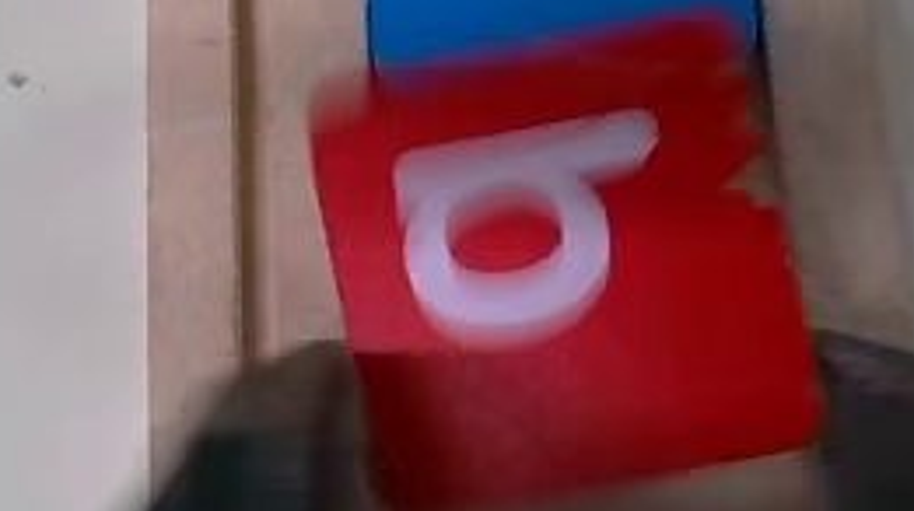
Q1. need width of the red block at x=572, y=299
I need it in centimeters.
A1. Approx. 3.1 centimeters

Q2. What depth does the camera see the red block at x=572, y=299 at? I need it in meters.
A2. Approx. 0.096 meters

